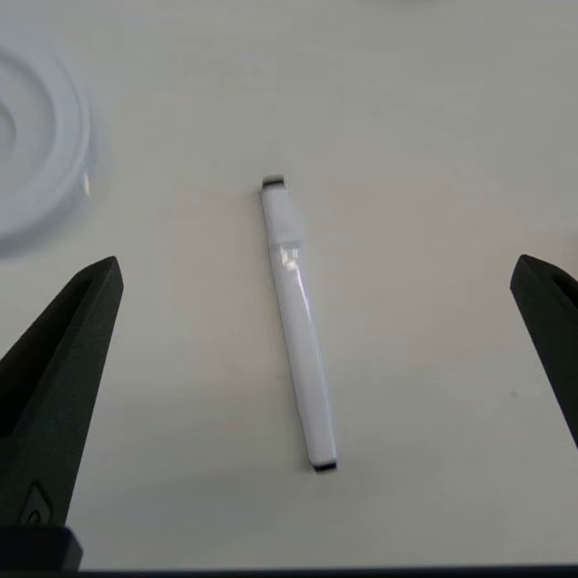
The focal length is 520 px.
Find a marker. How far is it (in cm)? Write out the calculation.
Location: (286, 227)
Edges: (277, 175), (320, 471)
Size in pixels = √((320 − 277)² + (471 − 175)²) = 299 px
Actual size ≈ 15.6 cm
Distance = focal length × actual size ÷ size in pixels = 520 × 15.6 ÷ 299 = 27.1 cm
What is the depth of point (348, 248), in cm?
29.0
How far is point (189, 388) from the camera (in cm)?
26.5
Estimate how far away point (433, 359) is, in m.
0.290
